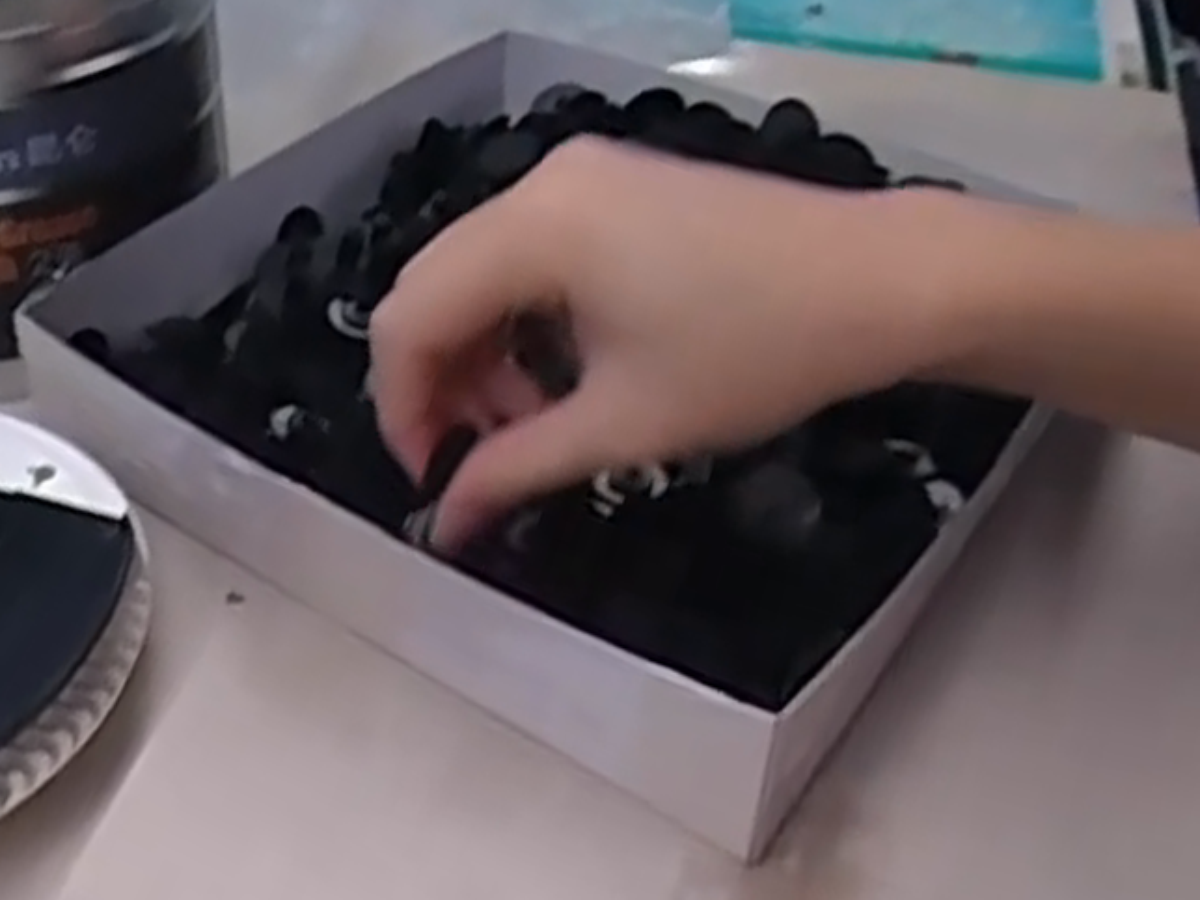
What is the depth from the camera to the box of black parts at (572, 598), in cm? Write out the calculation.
Edge pixels: (37, 284), (821, 760)
True size across the line of sight ~ 23.6 cm
Size in the image = sqrt((821 - 37)**2 + (760 - 284)**2) = 917 px
Focal length ~ 1460 px
Depth = focal length * true size / size in the image = 1460 * 23.6 / 917 = 37.6 cm
